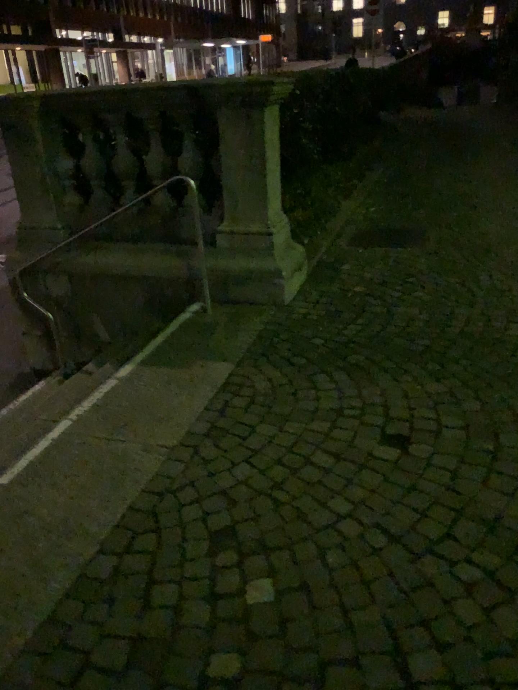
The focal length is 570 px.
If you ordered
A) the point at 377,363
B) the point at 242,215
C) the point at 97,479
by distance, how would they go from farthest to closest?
the point at 242,215
the point at 377,363
the point at 97,479

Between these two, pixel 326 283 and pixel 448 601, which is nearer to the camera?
pixel 448 601

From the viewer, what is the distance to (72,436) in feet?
8.61

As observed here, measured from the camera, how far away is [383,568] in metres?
1.81

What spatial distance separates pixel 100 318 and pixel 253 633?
324cm

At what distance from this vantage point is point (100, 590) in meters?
1.80

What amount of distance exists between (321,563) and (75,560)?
824 millimetres

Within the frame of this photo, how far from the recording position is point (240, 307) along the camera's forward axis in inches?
156

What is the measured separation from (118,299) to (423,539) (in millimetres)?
3101

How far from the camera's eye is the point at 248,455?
2.41 metres

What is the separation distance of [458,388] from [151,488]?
153 centimetres

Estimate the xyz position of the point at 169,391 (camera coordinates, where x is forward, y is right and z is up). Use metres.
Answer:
(2.95, -0.45, -0.28)

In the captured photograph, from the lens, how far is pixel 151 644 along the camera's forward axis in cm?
162

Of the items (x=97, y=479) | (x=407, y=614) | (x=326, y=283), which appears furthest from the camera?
(x=326, y=283)

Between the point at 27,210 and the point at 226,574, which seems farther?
the point at 27,210

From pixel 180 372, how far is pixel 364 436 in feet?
3.72

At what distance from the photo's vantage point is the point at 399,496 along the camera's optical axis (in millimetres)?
2111

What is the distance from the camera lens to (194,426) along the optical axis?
8.66ft

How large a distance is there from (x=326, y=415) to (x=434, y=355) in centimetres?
82

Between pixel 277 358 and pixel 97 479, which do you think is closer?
pixel 97 479

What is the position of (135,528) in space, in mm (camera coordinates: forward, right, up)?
(2045, -441, -685)

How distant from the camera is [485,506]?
201 cm

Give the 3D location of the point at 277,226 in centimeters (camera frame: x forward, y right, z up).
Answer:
(392, 14, 76)
